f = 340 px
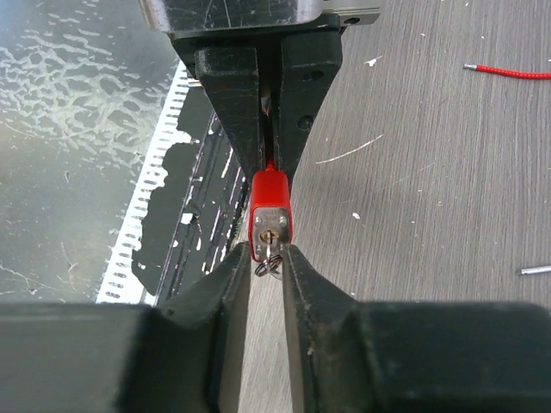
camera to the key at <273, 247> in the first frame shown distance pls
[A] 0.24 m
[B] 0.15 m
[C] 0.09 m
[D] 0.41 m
B
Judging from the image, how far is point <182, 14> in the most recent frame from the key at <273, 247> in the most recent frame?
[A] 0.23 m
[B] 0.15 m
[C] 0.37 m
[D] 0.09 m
D
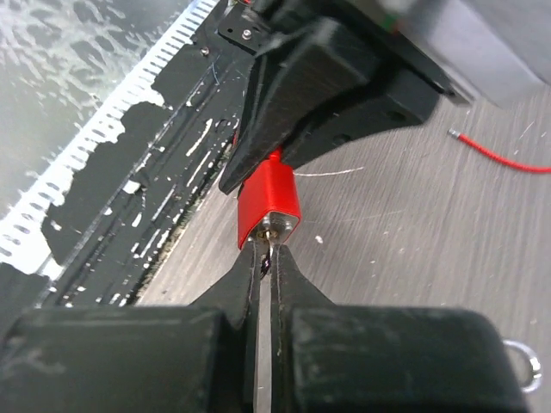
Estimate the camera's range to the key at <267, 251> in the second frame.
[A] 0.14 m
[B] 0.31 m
A
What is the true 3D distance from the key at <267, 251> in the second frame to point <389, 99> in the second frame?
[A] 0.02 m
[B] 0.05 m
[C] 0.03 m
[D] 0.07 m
D
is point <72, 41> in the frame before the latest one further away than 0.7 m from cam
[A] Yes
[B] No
B
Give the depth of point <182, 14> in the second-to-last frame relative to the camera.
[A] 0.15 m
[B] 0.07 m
B
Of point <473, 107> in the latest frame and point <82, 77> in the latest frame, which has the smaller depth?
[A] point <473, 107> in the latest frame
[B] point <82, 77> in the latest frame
B
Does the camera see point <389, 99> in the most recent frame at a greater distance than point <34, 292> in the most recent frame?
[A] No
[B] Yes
A
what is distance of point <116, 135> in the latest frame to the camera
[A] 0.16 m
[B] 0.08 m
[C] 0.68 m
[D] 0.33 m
D
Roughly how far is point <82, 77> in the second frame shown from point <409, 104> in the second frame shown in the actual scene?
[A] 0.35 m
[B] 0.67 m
A
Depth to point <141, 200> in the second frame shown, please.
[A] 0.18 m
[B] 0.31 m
B
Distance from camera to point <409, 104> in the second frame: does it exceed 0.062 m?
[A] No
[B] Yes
B
